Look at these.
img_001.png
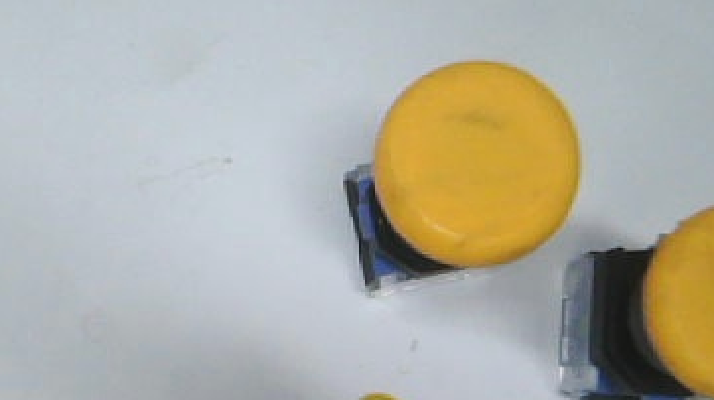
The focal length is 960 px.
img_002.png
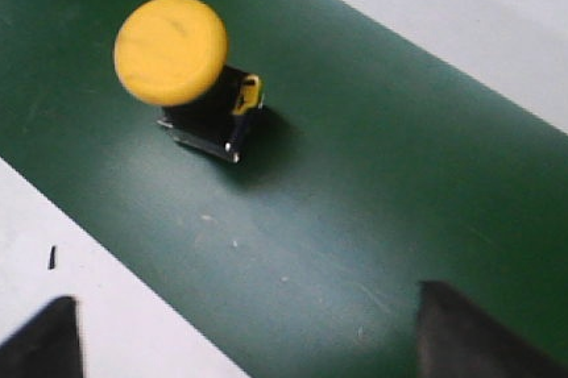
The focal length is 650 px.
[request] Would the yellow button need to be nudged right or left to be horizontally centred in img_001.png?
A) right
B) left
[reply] B)
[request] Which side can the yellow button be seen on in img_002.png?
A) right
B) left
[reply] B)
